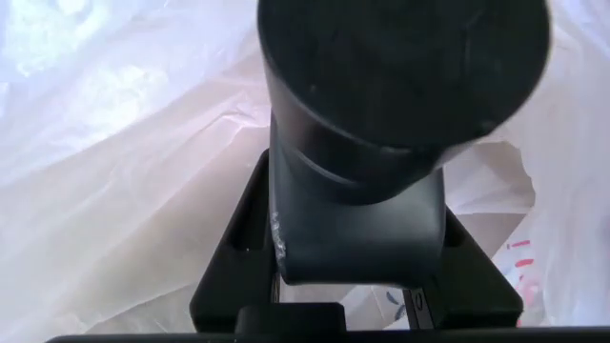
camera-to-point at x=19, y=68 distance: 0.171m
est. distance the point at x=19, y=68 to the point at x=66, y=86: 0.029m
the point at x=109, y=147 z-depth: 0.170m
the point at x=86, y=129 distance to camera: 0.168m
the point at x=70, y=212 distance to camera: 0.166m
the point at x=90, y=294 ↔ the point at x=109, y=147 distance: 0.083m
lens-to-point at x=90, y=294 distance: 0.171m
